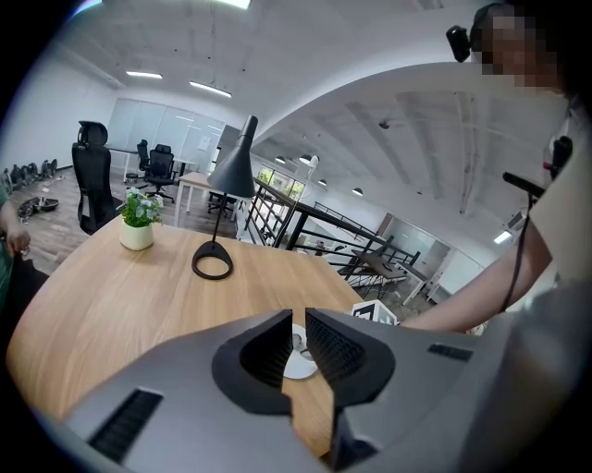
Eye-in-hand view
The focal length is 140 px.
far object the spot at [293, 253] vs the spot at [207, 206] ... The spot at [207, 206]
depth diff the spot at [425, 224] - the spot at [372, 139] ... 1.09 m
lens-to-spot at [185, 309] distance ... 0.26 m
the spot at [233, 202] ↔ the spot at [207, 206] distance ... 0.62 m
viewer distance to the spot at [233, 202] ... 3.06 m
